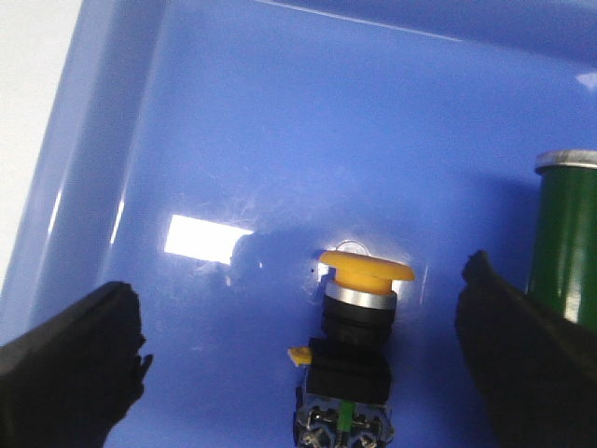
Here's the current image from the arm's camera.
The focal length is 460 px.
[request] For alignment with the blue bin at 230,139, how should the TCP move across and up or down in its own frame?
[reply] Left by 2.8 centimeters; up by 2.8 centimeters.
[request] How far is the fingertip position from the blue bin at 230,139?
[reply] 11.0 centimeters.
